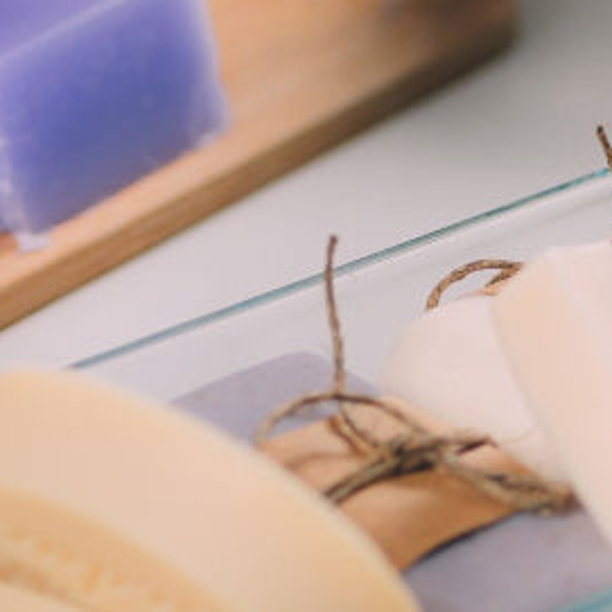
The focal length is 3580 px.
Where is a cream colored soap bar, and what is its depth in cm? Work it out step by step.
Location: (468, 380)
Edges: (412, 321), (567, 484)
Size in the image = √((567 − 412)² + (484 − 321)²) = 225 px
Actual size ≈ 3.0 cm
Distance = focal length × actual size / size in the image = 3580 × 3.0 / 225 = 47.7 cm
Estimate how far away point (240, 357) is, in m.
0.473
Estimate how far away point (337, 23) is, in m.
0.652
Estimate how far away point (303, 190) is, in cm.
60.7
